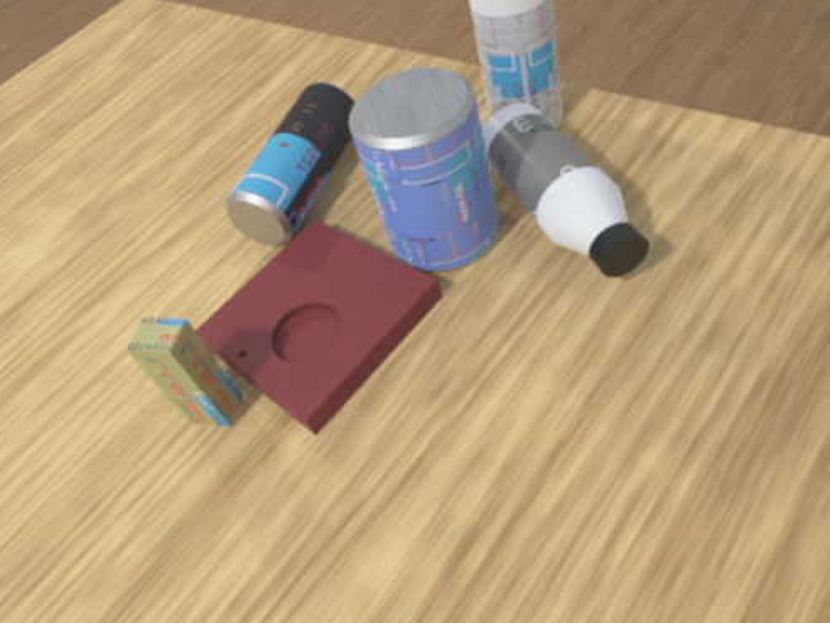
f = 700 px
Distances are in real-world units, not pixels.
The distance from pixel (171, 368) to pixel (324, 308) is 11 cm.
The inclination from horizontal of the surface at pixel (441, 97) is 0 deg.
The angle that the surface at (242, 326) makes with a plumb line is 90 deg.
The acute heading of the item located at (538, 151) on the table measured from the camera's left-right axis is 68 deg.
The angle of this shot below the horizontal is 50 deg.
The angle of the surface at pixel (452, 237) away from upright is 0 deg.
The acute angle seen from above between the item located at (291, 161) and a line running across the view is 69 deg.
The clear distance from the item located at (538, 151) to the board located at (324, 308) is 7 cm.
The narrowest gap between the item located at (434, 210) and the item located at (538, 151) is 1 cm.
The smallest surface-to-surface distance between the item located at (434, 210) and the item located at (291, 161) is 6 cm.
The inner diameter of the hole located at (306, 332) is 5 cm.
